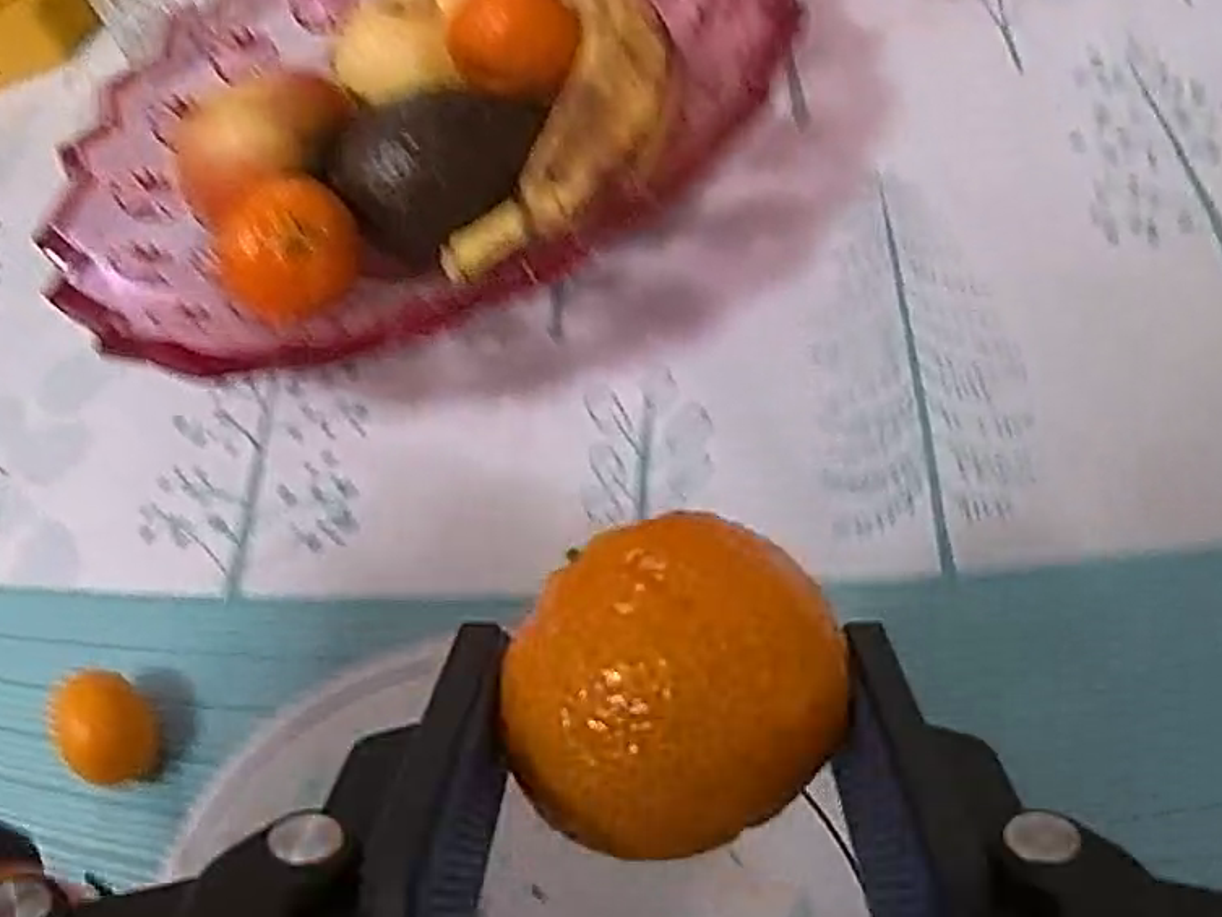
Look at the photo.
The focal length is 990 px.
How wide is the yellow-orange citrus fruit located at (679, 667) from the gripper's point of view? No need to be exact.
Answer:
0.04 meters.
